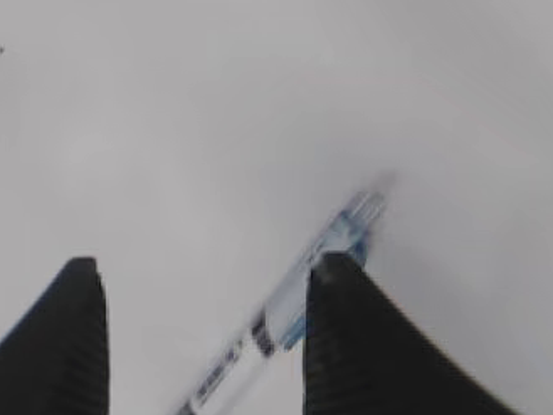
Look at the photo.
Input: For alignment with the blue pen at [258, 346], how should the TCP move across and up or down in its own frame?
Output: Right by 0.8 inches, then down by 4.1 inches.
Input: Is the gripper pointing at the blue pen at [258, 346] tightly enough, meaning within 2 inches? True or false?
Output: False.
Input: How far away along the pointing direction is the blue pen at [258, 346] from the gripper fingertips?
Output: 4.1 inches.
